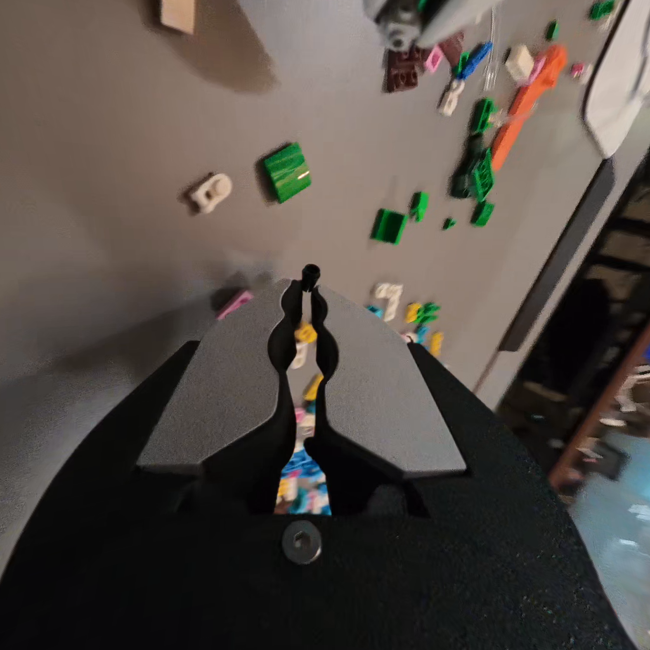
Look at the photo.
Operator: What distance is the spot at pixel (114,7) from the camera at (centimeters)?
Robot: 7.5 cm
Operator: depth check: the spot at pixel (622,544) vs the spot at pixel (79,211), which is farther
Robot: the spot at pixel (622,544)
Operator: The spot at pixel (79,211) from the spot at pixel (3,4), distance (centimeters)?
Robot: 4.4 cm
